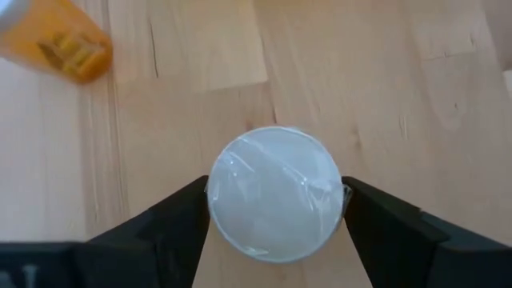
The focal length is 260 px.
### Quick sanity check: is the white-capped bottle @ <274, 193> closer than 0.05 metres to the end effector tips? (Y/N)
Y

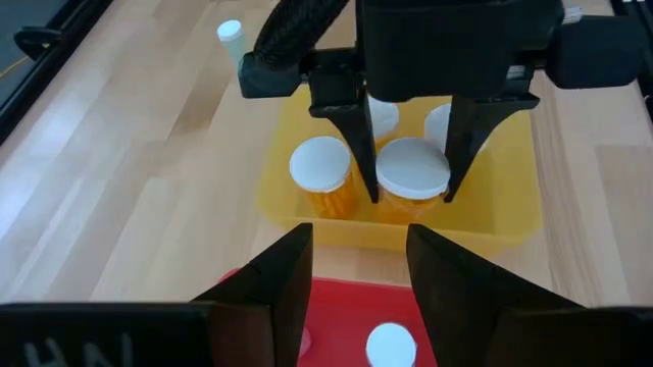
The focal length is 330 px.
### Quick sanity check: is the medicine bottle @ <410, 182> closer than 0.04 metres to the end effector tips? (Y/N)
N

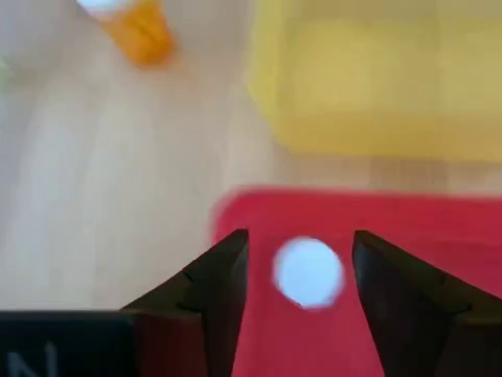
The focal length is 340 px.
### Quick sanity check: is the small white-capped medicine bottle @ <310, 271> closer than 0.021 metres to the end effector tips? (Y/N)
N

